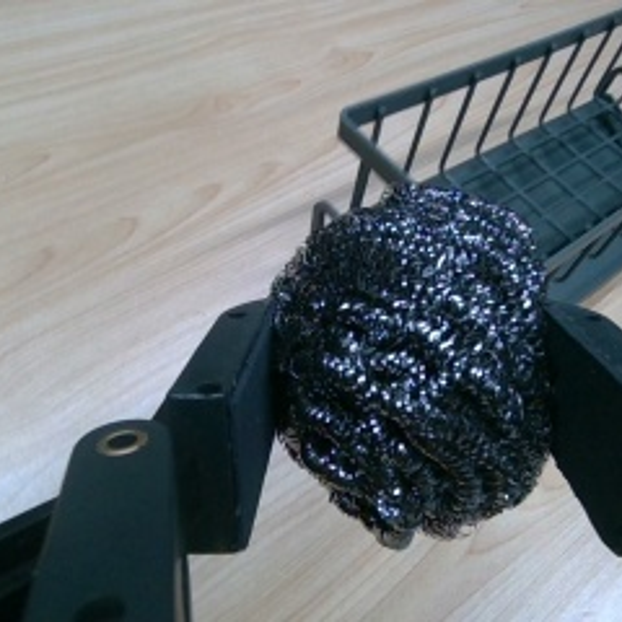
Q1. If we cropped this photo down to only its right half, would the steel wool scouring ball still be in it?
a) no b) yes
A1. b) yes

Q2. If the image centre were the origin and the x-axis pointed left, would the steel wool scouring ball's x value be positive or negative?
a) negative b) positive
A2. a) negative

Q3. If the photo were rotated 360 degrees, which side would the basket @ (587,128) end up on, left or right?
a) left b) right
A3. b) right

